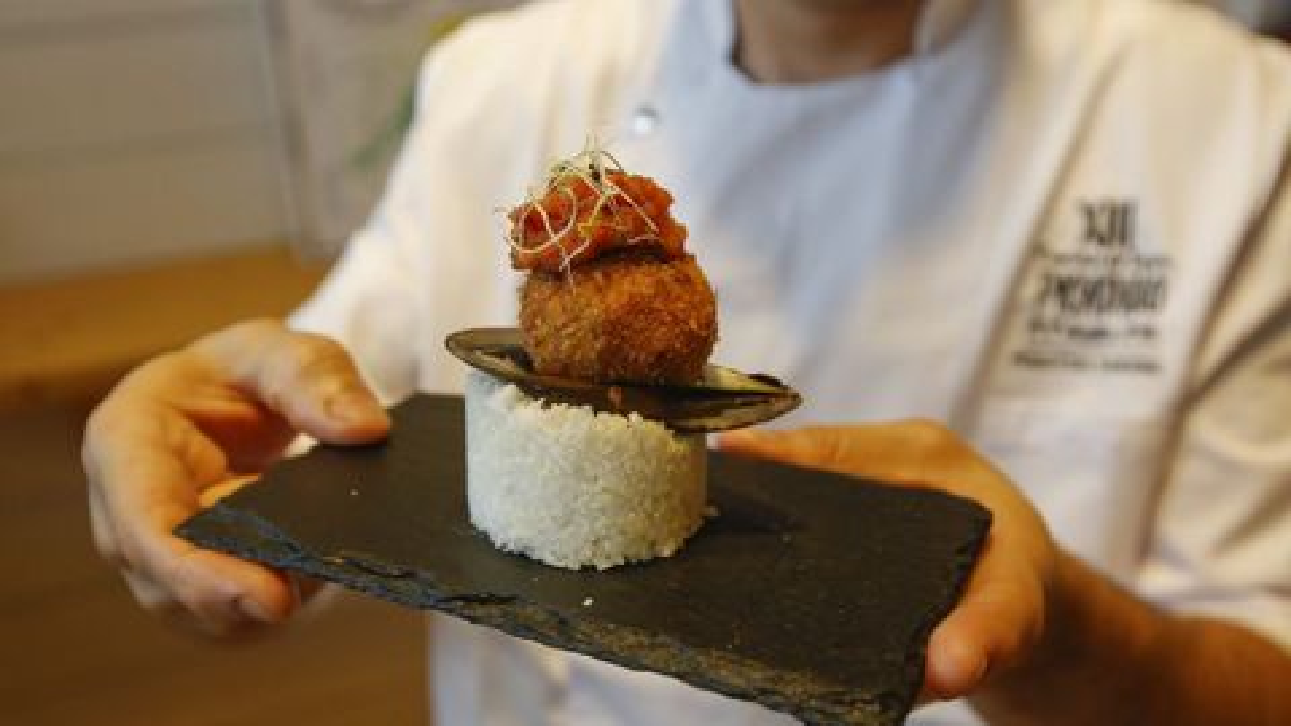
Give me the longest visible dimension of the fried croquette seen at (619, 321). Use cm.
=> approximately 4.3 centimeters
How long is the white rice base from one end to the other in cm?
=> approximately 5.5 centimeters
